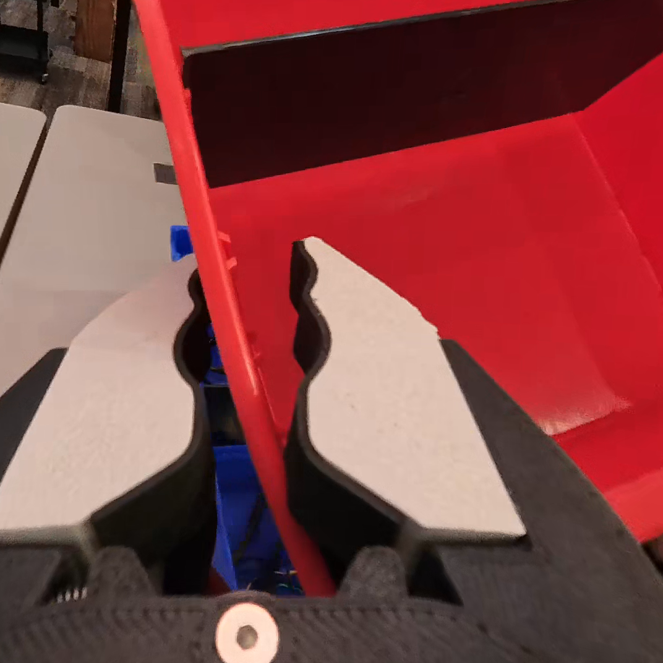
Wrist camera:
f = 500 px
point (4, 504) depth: 2.4in.
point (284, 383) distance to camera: 7.1in.
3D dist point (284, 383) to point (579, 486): 4.6in.
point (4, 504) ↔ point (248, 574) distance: 11.7in.
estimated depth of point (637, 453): 6.9in.
